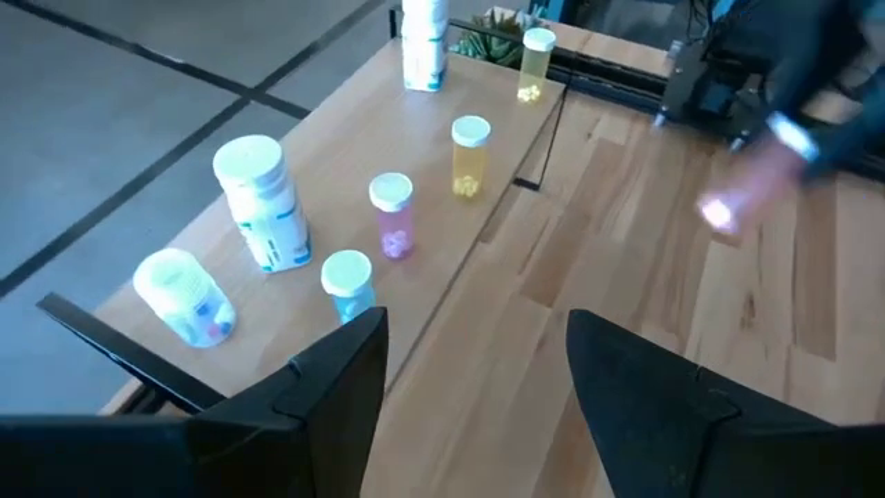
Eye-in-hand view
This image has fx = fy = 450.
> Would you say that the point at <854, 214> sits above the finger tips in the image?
Yes.
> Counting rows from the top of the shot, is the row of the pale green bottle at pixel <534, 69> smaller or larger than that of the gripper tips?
Smaller.
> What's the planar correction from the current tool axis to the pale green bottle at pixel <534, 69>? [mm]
Right by 68mm / up by 73mm.
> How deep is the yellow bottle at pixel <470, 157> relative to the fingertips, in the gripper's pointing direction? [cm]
22.7cm.
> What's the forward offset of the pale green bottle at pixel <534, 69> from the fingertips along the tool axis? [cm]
33.4cm.
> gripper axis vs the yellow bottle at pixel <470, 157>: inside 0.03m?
Yes.
